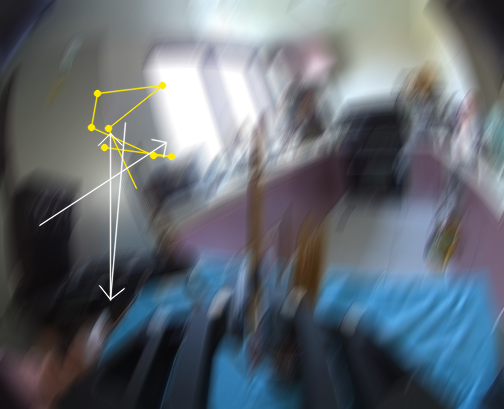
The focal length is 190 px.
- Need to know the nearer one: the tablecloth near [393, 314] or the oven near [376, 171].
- the tablecloth
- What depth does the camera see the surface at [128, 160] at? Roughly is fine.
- 1.1 m
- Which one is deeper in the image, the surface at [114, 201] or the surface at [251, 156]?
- the surface at [251, 156]
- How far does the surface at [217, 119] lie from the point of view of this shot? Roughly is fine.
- 1.7 m
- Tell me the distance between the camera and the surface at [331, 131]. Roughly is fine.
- 2.3 m
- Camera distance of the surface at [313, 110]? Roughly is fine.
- 2.4 m
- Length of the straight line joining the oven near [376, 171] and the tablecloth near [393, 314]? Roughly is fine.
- 2.1 m
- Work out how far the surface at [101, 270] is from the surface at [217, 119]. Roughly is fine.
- 1.9 m
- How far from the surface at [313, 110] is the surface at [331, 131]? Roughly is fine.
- 0.4 m
